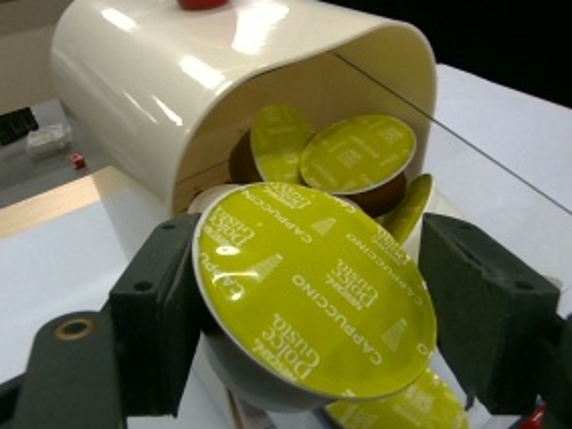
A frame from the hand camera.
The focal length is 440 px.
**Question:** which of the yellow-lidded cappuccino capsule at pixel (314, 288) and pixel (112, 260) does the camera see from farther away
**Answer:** pixel (112, 260)

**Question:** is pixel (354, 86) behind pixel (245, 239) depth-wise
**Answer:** yes

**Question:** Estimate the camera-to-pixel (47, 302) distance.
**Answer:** approx. 34.2 cm

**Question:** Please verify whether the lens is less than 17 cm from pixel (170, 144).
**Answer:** yes

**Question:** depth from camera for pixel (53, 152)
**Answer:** approx. 184.5 cm

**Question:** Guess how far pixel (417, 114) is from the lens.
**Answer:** approx. 19.7 cm

